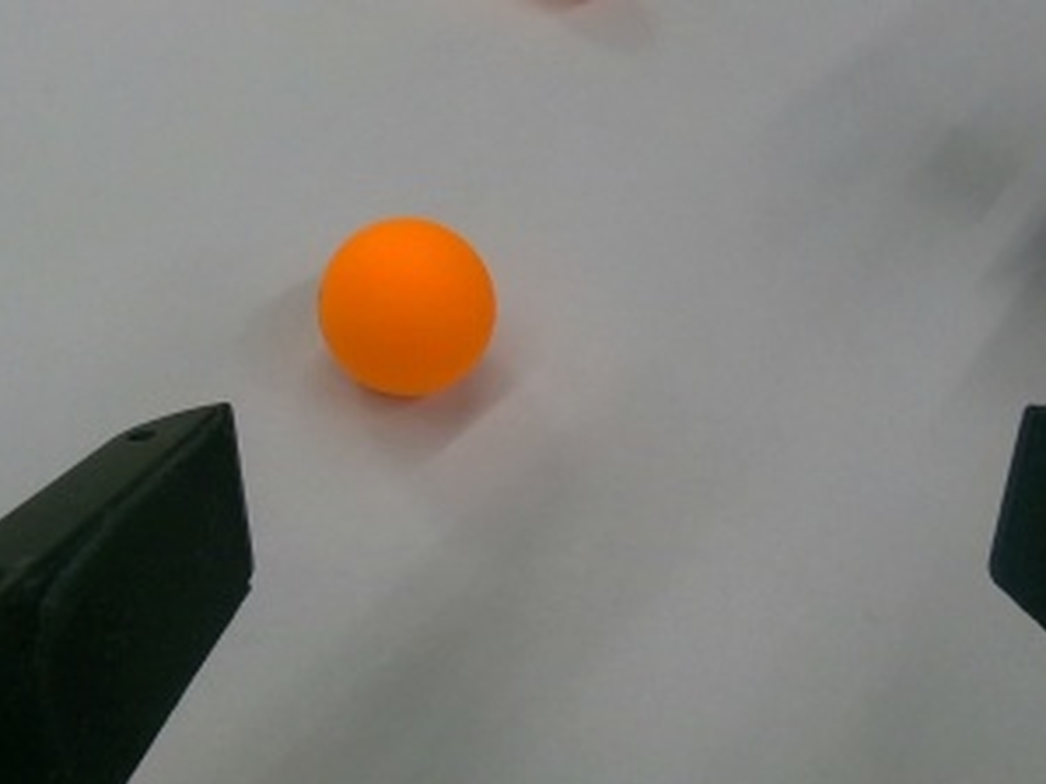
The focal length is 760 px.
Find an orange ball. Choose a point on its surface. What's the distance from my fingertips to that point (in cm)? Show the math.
Where the fingertips would meet: at (607, 463), depth ≈ 11.2 cm
Orange ball: at (407, 306), depth ≈ 16.1 cm
Ahead = object depth - fingertip depth = 16.1 - 11.2 = 4.9 cm
Right of the fingertips ≈ -3.8 cm
Down from the fingertips ≈ -3.0 cm
Straight-line distance = sqrt(ahead^2 + right^2 + down^2) = sqrt(4.9^2 + (-3.8)^2 + (-3.0)^2) = 6.9 cm
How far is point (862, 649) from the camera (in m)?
0.17
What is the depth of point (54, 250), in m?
0.19
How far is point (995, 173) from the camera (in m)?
0.27
